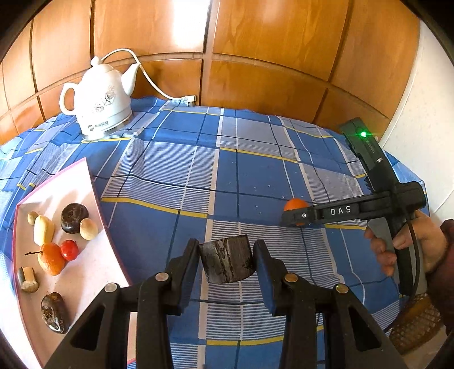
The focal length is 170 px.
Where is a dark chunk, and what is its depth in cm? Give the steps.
Pixel: (226, 262)
Edges: (203, 266), (252, 254)
Apparent size = sqrt((252 - 203)^2 + (266 - 254)^2) = 50 px
Real size ≈ 3.2 cm
Depth = focal length * real size / apparent size = 170 * 3.2 / 50 = 10.9 cm
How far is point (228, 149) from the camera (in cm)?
32.8
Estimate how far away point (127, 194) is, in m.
0.217
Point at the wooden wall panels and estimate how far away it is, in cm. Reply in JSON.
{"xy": [269, 57], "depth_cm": 35.6}
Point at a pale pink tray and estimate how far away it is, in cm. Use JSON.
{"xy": [94, 267], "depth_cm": 14.9}
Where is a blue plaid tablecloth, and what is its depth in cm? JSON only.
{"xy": [255, 176], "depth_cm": 29.1}
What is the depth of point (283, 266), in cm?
8.7
